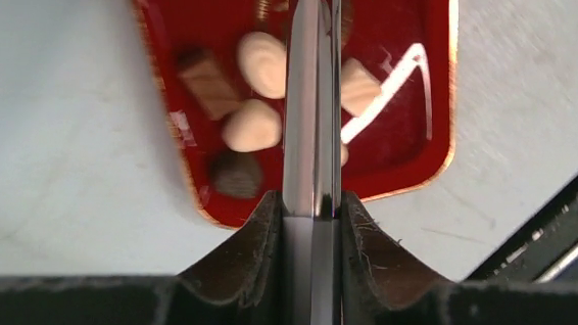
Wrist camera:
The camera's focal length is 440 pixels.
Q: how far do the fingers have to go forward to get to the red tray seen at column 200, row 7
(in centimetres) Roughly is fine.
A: Still 12 centimetres.
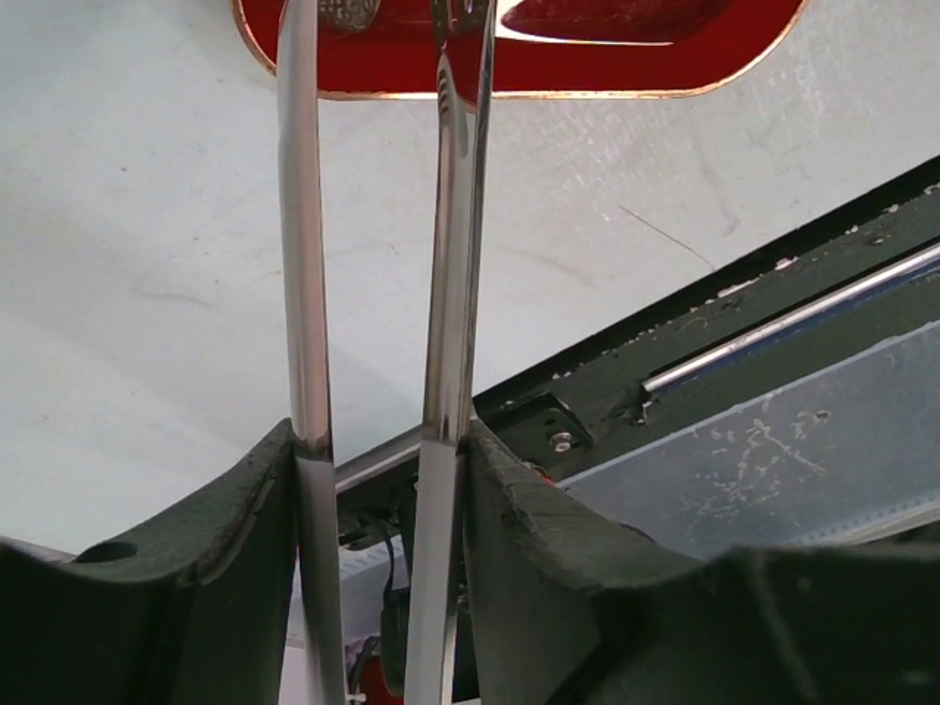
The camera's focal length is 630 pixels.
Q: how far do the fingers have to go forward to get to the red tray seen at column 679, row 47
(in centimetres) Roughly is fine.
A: Still 13 centimetres.
